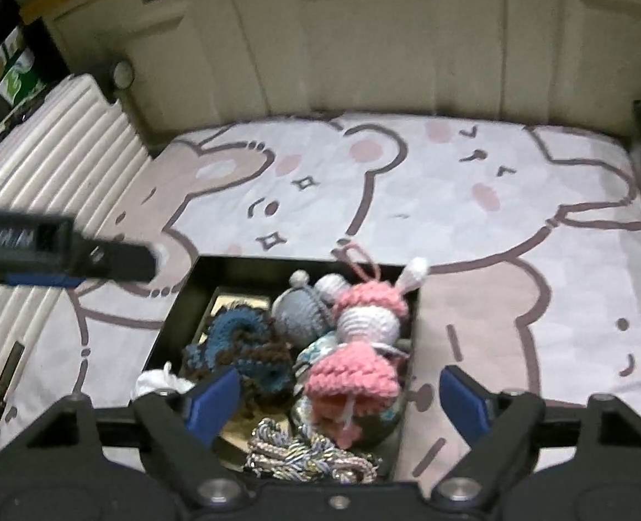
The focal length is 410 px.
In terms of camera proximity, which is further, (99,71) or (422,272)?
(99,71)

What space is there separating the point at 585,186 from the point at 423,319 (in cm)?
27.5

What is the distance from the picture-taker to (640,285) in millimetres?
319

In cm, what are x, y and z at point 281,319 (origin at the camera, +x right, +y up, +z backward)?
(-3.1, -4.6, -32.1)

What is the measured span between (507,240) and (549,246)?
1.80 inches

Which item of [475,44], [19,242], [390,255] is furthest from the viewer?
[475,44]

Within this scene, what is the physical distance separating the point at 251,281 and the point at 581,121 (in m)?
0.48

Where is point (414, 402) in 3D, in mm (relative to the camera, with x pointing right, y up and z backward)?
(72, -109, -299)

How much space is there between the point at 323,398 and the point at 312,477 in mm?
53

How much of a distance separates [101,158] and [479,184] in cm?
53.8

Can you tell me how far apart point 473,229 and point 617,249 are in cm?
16.4

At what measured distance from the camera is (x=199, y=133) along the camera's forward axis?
64.1cm

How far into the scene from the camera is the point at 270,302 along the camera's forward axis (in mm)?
362

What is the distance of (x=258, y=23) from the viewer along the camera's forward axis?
49.0 cm

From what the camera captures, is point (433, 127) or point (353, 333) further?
point (433, 127)

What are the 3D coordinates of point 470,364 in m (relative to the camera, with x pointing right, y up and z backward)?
(0.121, -0.084, -0.310)

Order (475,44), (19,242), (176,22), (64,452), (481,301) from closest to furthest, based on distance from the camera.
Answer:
(64,452) → (19,242) → (481,301) → (475,44) → (176,22)

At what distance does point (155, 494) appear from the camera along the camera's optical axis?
0.05 metres

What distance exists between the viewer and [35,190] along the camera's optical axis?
448 millimetres

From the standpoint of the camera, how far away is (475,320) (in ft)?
1.10

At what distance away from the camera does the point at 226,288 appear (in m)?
0.38

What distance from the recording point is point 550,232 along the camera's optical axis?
1.254ft

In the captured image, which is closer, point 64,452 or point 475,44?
point 64,452
